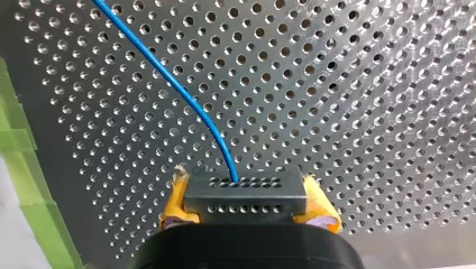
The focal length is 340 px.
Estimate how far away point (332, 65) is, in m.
0.313
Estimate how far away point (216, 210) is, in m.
0.121
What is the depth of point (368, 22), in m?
0.292
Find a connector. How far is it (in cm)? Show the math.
Position in the image: (246, 187)
Opposite edges: (184, 201), (304, 193)
Size in pixels = √((304 − 184)² + (201 − 193)²) = 120 px
True size ≈ 4.3 cm
Distance = focal length × true size / size in pixels = 340 × 4.3 / 120 = 12.2 cm
